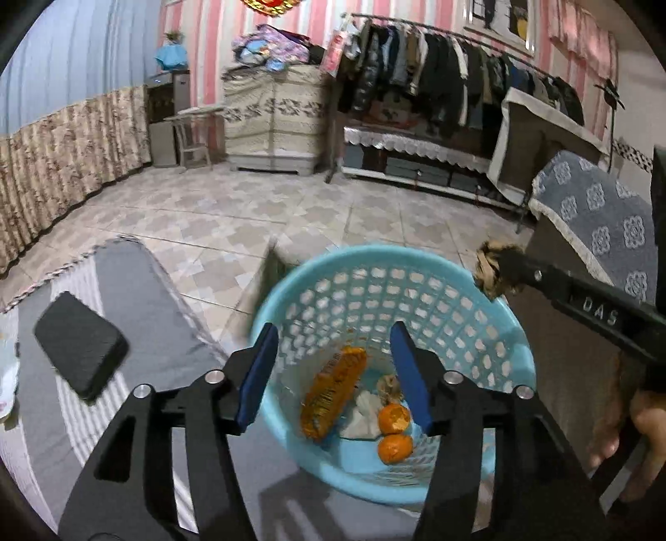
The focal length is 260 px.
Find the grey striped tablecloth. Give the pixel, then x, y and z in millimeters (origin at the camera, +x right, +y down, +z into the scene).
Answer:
(167, 333), at (-147, 61, 188)

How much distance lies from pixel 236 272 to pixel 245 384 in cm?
97.3

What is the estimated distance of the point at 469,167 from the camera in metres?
1.664

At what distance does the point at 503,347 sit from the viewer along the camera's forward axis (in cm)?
21.3

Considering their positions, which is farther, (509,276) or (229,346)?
(229,346)

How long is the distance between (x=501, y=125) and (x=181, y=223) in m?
2.112

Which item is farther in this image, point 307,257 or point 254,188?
point 254,188

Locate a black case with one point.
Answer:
[79, 358]

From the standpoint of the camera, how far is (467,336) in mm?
269

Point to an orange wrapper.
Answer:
(333, 390)

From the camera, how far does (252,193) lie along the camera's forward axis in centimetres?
157.9

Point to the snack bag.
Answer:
(270, 283)

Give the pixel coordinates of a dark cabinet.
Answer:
(583,375)

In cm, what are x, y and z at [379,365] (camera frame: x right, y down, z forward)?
(7.4, 15.9, 38.2)

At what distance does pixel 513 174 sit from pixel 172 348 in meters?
2.013

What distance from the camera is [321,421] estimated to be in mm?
299

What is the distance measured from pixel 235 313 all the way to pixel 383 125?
180.4cm

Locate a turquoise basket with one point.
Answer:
(416, 266)

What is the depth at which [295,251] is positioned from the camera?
1.121 m

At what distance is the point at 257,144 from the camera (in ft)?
5.753

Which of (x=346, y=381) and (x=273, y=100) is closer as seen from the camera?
(x=346, y=381)

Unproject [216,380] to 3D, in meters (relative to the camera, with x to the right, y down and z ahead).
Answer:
(-0.037, 0.037, 0.070)

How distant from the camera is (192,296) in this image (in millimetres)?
851
